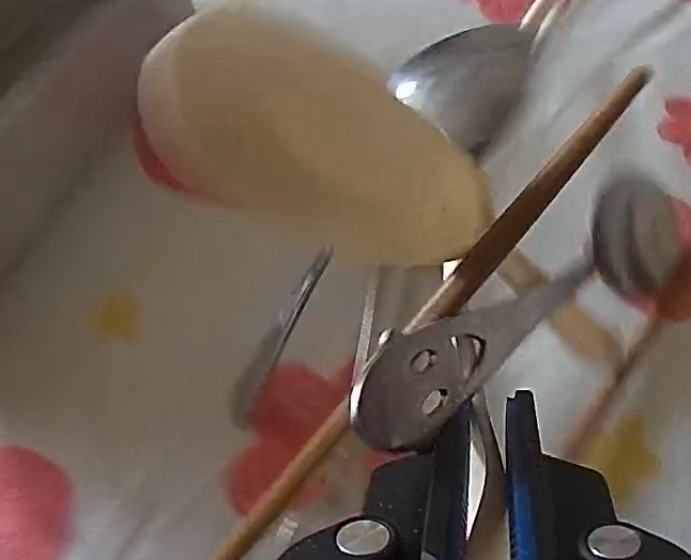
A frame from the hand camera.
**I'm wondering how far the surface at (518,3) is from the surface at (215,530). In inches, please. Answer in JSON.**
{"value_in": 9.4}

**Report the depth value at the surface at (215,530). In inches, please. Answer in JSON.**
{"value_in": 7.4}

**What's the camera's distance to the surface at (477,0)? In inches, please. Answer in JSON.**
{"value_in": 10.4}

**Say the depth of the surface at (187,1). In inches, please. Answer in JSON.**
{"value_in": 10.0}

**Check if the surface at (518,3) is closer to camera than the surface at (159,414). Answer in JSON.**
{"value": false}

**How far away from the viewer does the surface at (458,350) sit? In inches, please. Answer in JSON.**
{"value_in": 4.5}

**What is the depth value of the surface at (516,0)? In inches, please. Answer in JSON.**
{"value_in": 10.4}

